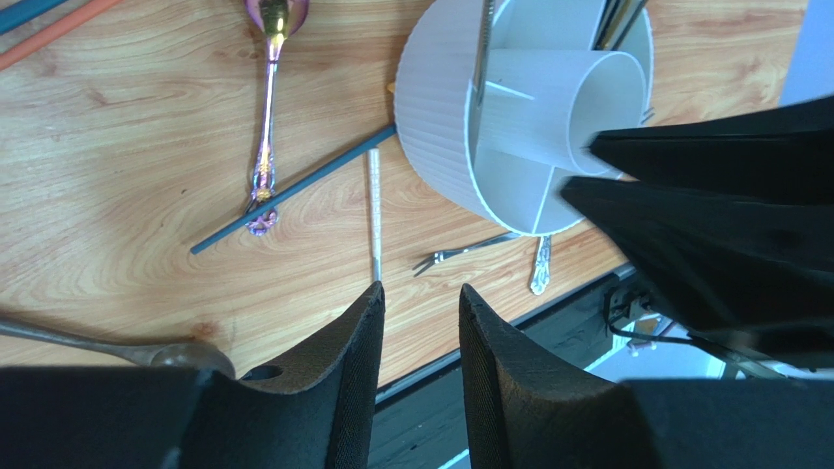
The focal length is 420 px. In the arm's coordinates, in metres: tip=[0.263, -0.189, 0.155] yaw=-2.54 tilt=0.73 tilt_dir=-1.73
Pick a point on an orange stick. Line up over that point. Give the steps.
Orange stick: at (27, 44)
Where the gripper would land: (296, 194)
Offset right in the image ≈ -0.109 m
Offset up in the image ≈ 0.082 m
Image right, in the arm's axes = (cos(yaw), sin(yaw)) = (cos(-2.54), sin(-2.54)) = (-0.824, -0.566)
Image up, in the arm's axes = (-sin(yaw), cos(yaw)) = (0.566, -0.824)
Move = offset right × image right + offset up × image up = -0.109 × (-0.824, -0.566) + 0.082 × (0.566, -0.824) = (0.136, -0.006) m
Target = tip + move = (0.263, -0.189) + (0.136, -0.006) = (0.399, -0.195) m
Length of the move = √(0.136² + (-0.006)²) = 0.136 m
Lined up before moving (within 0.02 m)? 0.136 ≥ 0.02, so no
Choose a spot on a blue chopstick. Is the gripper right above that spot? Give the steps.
Blue chopstick: at (389, 131)
Where the gripper would land: (296, 194)
Offset right in the image ≈ 0.062 m
Offset up in the image ≈ 0.037 m
Image right, in the arm's axes = (cos(yaw), sin(yaw)) = (cos(-2.54), sin(-2.54)) = (-0.824, -0.566)
Image up, in the arm's axes = (-sin(yaw), cos(yaw)) = (0.566, -0.824)
Move = offset right × image right + offset up × image up = 0.062 × (-0.824, -0.566) + 0.037 × (0.566, -0.824) = (-0.030, -0.066) m
Target = tip + move = (0.263, -0.189) + (-0.030, -0.066) = (0.233, -0.255) m
Length of the move = √((-0.030)² + (-0.066)²) = 0.072 m
Lined up (within 0.02 m)? 0.072 ≥ 0.02, so no
